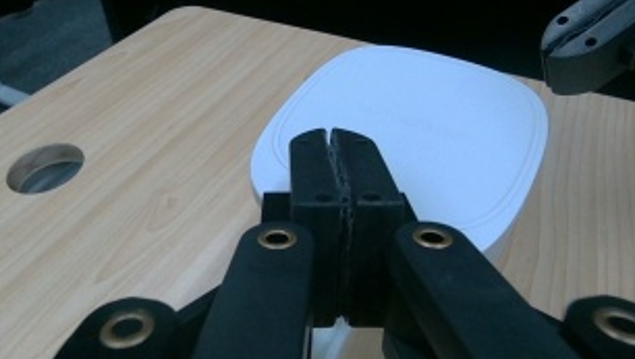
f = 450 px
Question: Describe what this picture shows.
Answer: A black robotic gripper with its fingers together is in front of a white, rounded object on a light wood-grain table, with part of another dark gripper-like piece at the upper right.

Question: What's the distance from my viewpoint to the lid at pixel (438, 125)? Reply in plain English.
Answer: Seen from the camera, the lid at pixel (438, 125) lies at a depth of 0.123 m.

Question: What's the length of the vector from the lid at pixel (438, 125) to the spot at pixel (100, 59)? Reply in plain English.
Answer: distance from the lid at pixel (438, 125) to the spot at pixel (100, 59) is roughly 0.361 m

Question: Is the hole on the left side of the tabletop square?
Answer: No, it's round.

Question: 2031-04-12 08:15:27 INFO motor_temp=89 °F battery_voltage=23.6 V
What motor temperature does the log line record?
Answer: 89 °F

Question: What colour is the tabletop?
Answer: Light wood brown

